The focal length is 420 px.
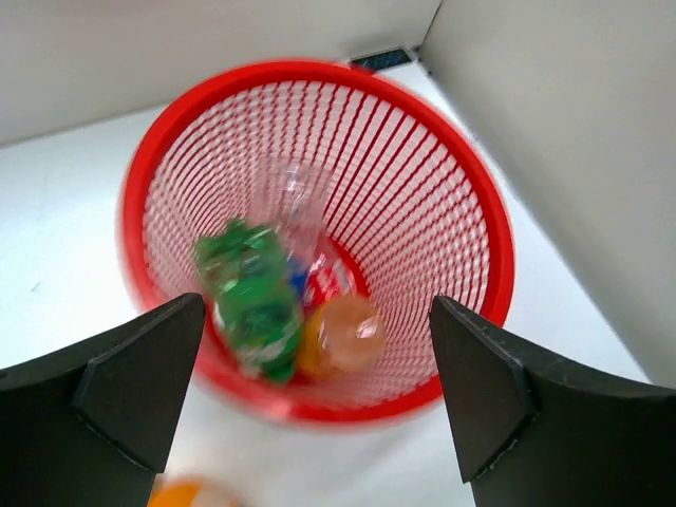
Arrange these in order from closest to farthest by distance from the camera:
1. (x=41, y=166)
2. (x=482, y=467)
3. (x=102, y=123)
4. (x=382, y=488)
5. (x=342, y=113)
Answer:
(x=482, y=467) → (x=342, y=113) → (x=382, y=488) → (x=41, y=166) → (x=102, y=123)

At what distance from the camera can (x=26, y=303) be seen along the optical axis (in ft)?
1.283

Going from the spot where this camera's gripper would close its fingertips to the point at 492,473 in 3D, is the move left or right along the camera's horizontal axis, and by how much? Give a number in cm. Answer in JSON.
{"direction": "right", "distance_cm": 4.2}

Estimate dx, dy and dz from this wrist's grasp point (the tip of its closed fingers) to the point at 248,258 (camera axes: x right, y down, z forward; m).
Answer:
(-0.060, -0.016, 0.183)

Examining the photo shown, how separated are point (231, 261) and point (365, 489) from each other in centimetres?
26.2

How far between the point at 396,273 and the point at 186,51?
350mm

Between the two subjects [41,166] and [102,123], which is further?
[102,123]

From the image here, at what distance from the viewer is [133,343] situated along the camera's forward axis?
9.9 centimetres

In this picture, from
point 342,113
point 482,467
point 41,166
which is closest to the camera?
point 482,467

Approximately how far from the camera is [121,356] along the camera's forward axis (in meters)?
0.094

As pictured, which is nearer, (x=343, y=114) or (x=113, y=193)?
(x=343, y=114)

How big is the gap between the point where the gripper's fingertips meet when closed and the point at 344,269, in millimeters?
329

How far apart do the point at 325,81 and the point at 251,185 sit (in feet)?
0.368

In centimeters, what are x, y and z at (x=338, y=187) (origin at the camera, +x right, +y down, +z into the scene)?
(0.9, -7.4, 43.9)

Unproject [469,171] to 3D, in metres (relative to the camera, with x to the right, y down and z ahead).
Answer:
(0.112, -0.069, 0.331)

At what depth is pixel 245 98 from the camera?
11.84 inches

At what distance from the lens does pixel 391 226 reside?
42.8 centimetres

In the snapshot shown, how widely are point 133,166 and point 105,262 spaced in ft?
0.720

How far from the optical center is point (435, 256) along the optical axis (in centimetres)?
37.8

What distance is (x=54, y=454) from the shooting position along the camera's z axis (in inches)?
2.82

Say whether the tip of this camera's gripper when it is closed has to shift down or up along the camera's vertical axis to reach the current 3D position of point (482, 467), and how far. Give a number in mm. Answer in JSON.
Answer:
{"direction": "down", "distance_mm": 34}

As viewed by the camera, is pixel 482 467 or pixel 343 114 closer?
pixel 482 467

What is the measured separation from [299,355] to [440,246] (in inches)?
6.37

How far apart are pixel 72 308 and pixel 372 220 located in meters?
0.313

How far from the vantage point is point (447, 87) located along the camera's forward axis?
28.17 inches

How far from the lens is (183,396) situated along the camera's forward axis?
13.2 centimetres

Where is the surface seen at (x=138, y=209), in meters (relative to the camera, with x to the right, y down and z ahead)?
(-0.113, -0.028, 0.243)
